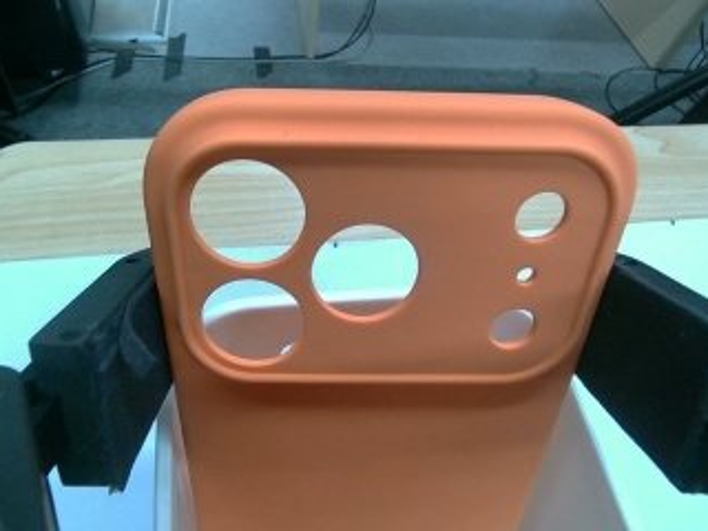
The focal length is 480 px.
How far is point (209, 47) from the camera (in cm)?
148.6
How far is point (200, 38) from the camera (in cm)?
150.5
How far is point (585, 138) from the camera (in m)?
0.069
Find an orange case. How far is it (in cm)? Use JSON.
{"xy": [377, 432], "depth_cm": 9.2}
